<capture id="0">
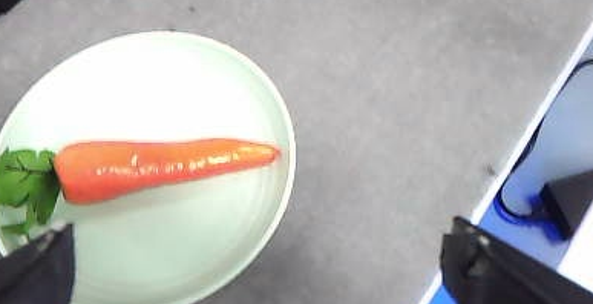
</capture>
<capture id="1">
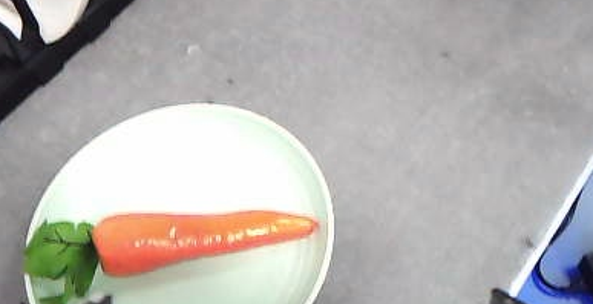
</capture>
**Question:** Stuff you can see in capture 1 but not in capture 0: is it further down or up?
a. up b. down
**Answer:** a. up

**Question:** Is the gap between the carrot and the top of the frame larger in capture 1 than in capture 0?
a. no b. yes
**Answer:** b. yes

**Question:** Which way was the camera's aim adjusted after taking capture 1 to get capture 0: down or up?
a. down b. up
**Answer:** a. down

